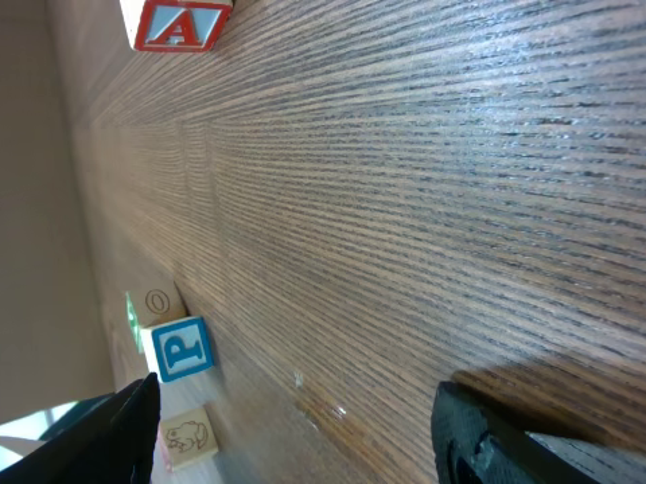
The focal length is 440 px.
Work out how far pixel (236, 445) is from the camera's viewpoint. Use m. 0.233 m
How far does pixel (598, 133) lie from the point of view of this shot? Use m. 0.062 m
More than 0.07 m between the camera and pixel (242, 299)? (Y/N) Y
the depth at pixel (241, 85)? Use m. 0.147 m
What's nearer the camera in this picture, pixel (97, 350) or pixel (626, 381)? Pixel (626, 381)
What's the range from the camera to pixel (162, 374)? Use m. 0.220 m
